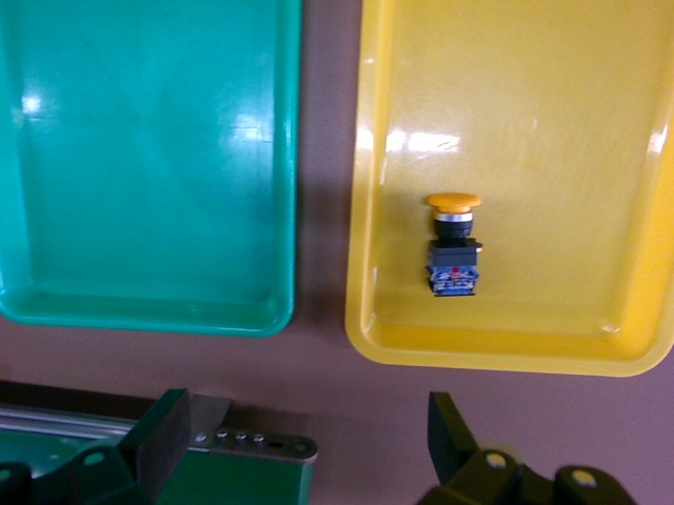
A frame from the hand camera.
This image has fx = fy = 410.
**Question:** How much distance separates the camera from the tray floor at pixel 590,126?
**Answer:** It's 31.4 cm away.

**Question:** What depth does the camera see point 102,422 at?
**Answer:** Around 32.2 cm.

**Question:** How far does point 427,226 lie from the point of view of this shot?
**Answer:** Depth: 33.5 cm.

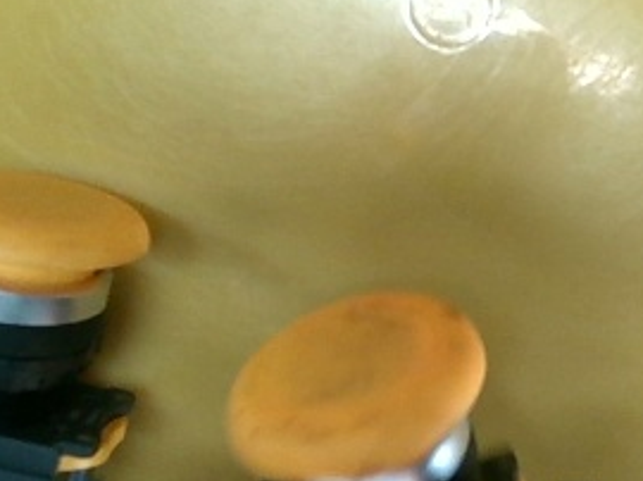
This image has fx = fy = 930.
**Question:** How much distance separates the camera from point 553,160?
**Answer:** It's 17.4 cm away.

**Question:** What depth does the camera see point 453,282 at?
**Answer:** Around 18.1 cm.

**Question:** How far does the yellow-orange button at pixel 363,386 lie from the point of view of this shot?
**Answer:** Depth: 14.0 cm.

